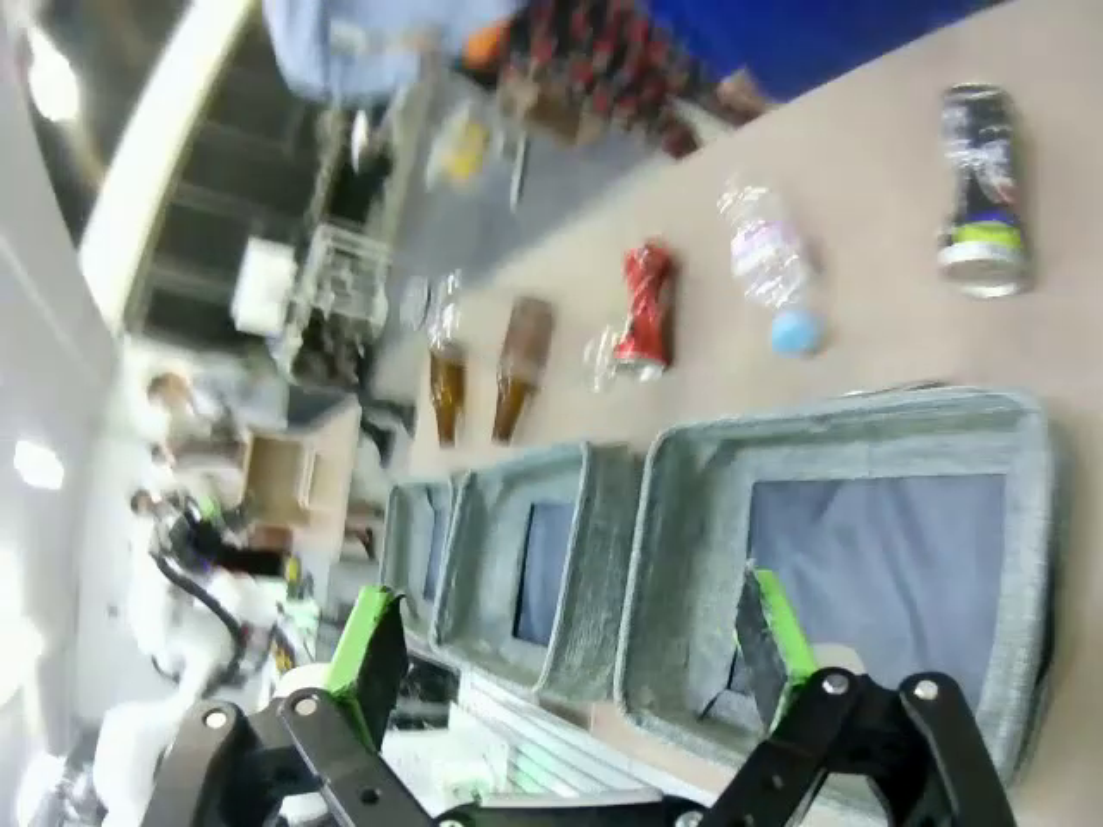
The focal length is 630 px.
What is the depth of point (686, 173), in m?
0.626
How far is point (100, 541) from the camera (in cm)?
436.6
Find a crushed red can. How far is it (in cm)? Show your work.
Pixel: (645, 348)
Opposite edges: (639, 380), (657, 241)
Apparent span = sqrt((657 - 639)**2 + (380 - 241)**2) = 140 px
True span ~ 13.9 cm
Distance from the camera = focal length * true span / apparent span = 630 * 13.9 / 140 = 62.5 cm
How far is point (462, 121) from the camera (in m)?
3.161
